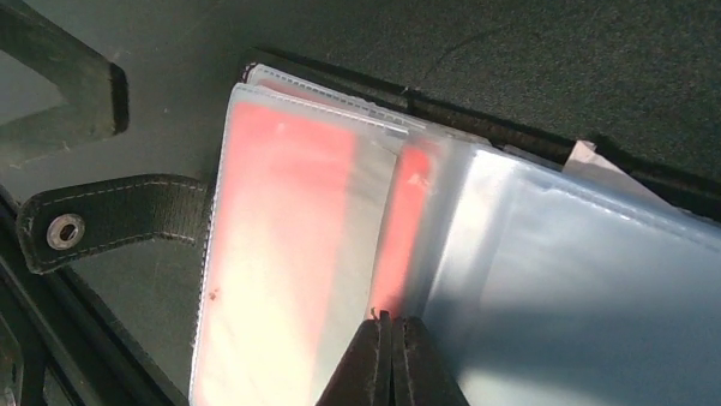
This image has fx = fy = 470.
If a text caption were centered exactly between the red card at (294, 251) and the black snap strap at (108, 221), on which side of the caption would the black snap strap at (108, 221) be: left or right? Left
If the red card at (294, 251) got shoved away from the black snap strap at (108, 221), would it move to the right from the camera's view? Yes
